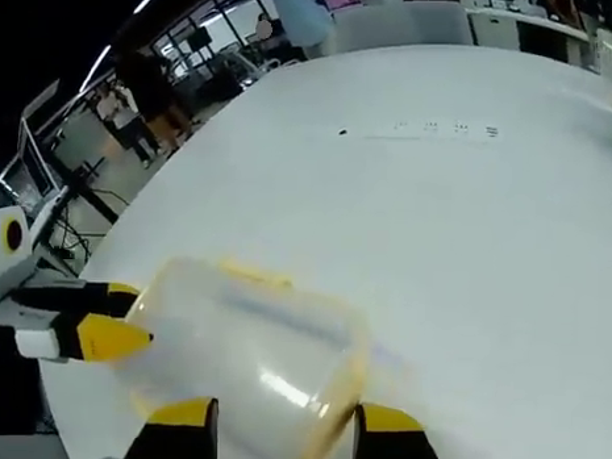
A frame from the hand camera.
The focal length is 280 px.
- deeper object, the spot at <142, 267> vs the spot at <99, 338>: the spot at <142, 267>
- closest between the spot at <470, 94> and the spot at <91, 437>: the spot at <91, 437>
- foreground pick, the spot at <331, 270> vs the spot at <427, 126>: the spot at <331, 270>
